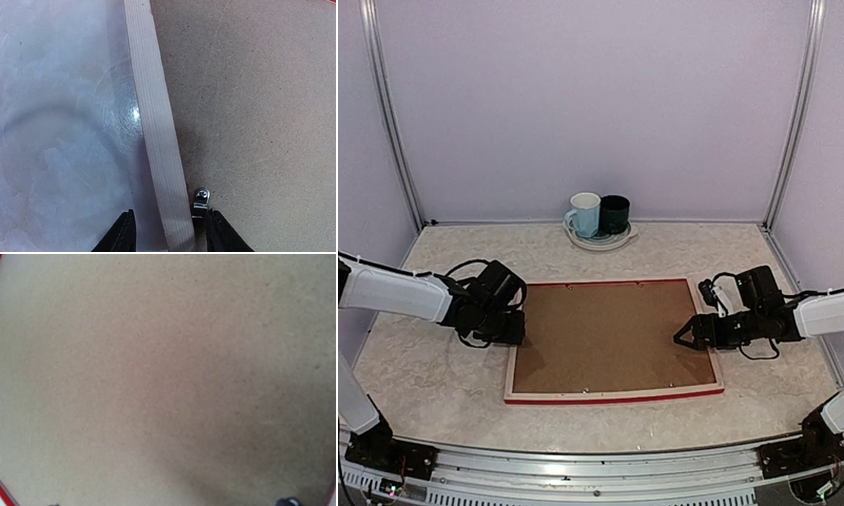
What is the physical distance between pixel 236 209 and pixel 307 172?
0.06 meters

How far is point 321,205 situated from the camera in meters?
0.11

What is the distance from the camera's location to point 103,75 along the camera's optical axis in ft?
0.36

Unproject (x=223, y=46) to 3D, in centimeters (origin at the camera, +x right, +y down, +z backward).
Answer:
(3.6, -5.2, -11.6)

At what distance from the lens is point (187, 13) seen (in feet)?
0.38

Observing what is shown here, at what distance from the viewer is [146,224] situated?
106mm

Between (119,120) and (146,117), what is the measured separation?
0.054 ft

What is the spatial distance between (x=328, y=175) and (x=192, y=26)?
15.1cm

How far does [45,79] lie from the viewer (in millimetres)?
106

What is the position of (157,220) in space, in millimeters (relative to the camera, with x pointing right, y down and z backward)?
(-6, 57, -107)

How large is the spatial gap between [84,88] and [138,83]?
3.4 cm

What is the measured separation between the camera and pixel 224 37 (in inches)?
4.57

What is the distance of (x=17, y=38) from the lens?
0.11m

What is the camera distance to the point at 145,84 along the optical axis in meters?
0.11

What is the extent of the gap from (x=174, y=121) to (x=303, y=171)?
0.10 metres

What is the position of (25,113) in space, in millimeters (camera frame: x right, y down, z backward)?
(-95, -8, -104)

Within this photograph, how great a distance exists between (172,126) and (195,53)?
0.161 feet

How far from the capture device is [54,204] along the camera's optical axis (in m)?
0.10
